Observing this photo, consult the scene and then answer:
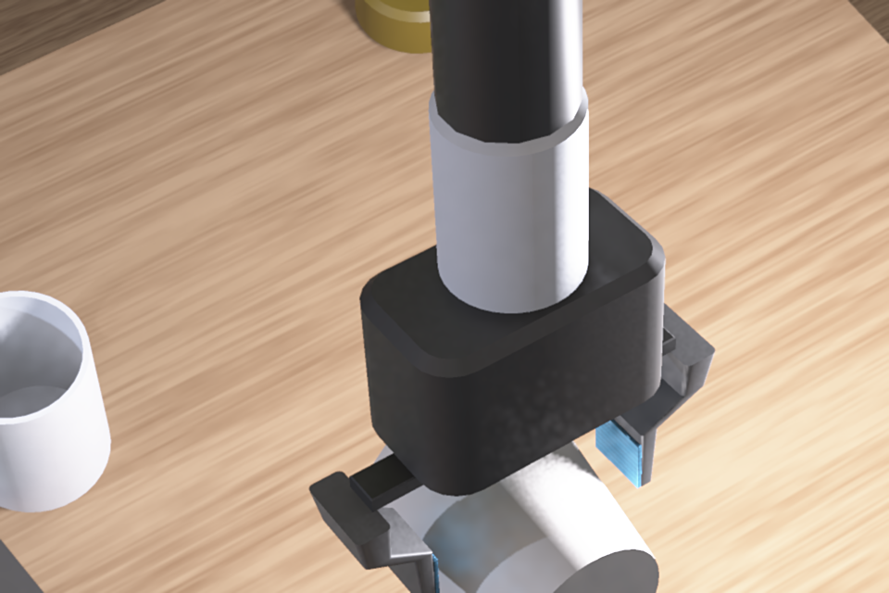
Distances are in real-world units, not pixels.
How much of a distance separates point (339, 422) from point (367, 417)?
1.4 centimetres

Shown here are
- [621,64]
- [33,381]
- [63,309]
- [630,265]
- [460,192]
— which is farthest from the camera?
[621,64]

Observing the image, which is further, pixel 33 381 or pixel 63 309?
pixel 33 381

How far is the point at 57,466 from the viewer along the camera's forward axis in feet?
3.445

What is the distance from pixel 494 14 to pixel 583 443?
0.561 m

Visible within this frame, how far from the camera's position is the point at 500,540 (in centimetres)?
70.9

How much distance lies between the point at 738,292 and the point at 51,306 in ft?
1.173

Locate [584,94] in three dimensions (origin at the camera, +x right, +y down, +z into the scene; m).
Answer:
(0.039, -0.056, 0.613)

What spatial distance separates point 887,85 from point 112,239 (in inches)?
17.17

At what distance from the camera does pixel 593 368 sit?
0.663 m

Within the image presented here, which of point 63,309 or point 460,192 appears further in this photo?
point 63,309

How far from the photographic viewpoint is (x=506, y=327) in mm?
637

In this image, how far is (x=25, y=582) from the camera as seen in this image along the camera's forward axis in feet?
3.473

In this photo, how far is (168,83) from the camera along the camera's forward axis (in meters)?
1.224

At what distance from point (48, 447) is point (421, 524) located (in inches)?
13.94

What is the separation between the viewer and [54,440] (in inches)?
40.57

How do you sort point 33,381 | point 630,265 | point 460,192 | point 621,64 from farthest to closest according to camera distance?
point 621,64 → point 33,381 → point 630,265 → point 460,192

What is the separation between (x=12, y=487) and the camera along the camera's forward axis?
3.473ft

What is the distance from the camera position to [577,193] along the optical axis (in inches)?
24.37

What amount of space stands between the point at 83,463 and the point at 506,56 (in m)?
0.545

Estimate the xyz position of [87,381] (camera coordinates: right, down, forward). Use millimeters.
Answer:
(-166, 39, 1027)

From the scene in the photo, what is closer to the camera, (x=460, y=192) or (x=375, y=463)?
(x=460, y=192)

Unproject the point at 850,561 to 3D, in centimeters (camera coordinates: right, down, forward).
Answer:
(19.7, 12.9, 107.2)
